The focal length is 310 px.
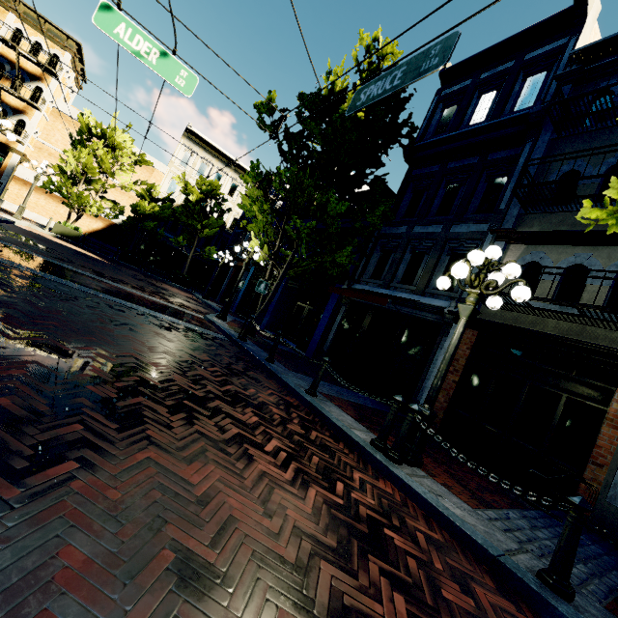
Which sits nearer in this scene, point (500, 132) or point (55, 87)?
point (500, 132)

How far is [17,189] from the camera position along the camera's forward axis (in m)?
23.0

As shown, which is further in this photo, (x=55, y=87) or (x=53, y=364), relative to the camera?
(x=55, y=87)

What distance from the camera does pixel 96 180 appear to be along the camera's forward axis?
19.7 meters

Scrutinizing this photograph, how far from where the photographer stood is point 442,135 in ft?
42.1

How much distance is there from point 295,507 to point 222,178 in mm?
33585

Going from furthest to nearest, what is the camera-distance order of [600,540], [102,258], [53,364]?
1. [102,258]
2. [600,540]
3. [53,364]

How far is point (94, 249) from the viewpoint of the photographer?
21.4 metres

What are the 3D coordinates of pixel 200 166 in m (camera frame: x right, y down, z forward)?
(-10.60, -13.89, 30.14)

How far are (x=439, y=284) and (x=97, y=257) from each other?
19.3 metres

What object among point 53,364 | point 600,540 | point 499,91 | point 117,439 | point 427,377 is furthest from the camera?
point 499,91

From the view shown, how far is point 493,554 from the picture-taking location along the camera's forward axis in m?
3.00

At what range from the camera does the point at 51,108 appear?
22797 mm

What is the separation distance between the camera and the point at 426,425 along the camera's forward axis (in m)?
4.36

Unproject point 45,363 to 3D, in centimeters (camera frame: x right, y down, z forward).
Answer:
(-266, 55, 312)

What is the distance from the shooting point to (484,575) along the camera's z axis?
286 centimetres

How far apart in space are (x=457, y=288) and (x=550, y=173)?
4107mm

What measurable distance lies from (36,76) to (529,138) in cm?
2922

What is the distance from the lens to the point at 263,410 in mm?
4605

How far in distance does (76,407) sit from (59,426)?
341mm

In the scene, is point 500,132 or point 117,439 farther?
point 500,132

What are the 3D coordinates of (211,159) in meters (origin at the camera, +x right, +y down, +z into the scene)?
(-9.54, -14.67, 30.39)

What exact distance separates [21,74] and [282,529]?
31.0 meters
